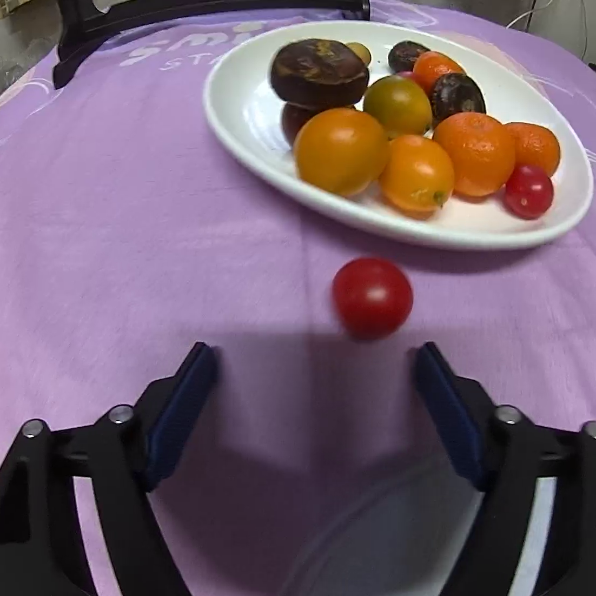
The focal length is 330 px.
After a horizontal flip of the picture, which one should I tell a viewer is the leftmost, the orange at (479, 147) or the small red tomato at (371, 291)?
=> The orange
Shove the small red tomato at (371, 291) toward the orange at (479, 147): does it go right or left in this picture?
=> Right
